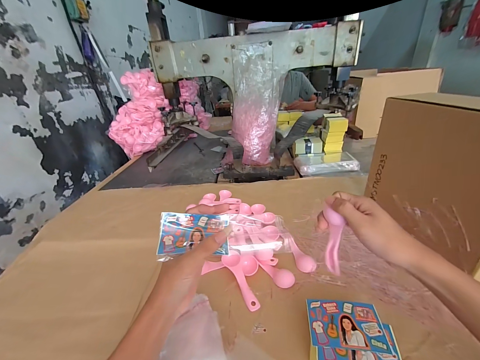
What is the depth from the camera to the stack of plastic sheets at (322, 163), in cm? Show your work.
Edge pixels: (294, 166), (357, 161)
True span across the view ≈ 21.9 cm
Span in the image = √((357 − 294)² + (166 − 161)²) = 63 px
Focal length ≈ 210 px
Distance = focal length × true span / span in the image = 210 × 21.9 / 63 = 73.0 cm
